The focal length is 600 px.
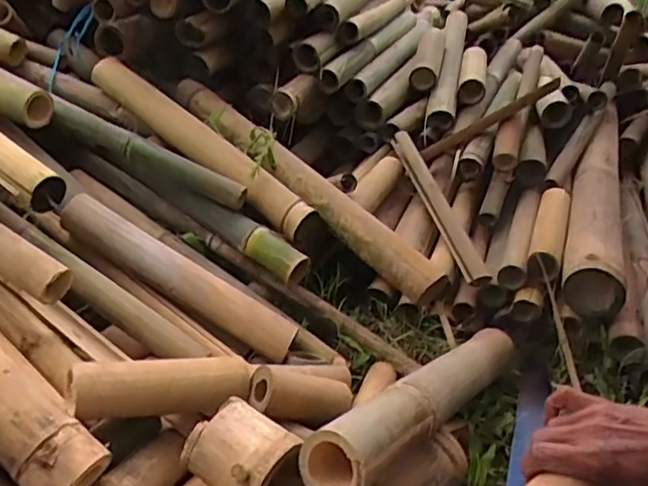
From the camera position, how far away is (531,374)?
3.126ft

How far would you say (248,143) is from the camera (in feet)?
3.619

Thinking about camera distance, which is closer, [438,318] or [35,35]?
[438,318]

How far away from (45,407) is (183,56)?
0.821m

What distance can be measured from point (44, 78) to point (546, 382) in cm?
110.0

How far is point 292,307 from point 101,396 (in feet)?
1.186

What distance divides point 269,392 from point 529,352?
487 millimetres

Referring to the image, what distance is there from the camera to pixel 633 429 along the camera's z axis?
47.4 centimetres

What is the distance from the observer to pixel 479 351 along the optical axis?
0.847 meters

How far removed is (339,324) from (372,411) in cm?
34.1

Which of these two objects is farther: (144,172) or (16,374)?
(144,172)

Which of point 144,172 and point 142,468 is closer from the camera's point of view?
point 142,468

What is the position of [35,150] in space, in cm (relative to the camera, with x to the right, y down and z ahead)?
(-49.6, -15.8, 102.5)

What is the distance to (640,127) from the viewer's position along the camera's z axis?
4.502 feet

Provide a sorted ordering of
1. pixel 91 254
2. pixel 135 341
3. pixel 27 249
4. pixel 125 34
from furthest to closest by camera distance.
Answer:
1. pixel 125 34
2. pixel 91 254
3. pixel 135 341
4. pixel 27 249

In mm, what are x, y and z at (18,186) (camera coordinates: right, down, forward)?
(-388, -72, 759)

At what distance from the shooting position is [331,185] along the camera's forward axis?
1019mm

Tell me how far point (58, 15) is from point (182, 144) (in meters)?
0.460

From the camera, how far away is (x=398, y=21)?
1428mm

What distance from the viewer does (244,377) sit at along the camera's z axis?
2.374ft

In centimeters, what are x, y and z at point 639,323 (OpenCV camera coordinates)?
(47.8, 12.2, 90.4)

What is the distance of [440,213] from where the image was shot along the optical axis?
1.082m

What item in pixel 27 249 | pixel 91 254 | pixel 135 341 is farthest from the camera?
pixel 91 254
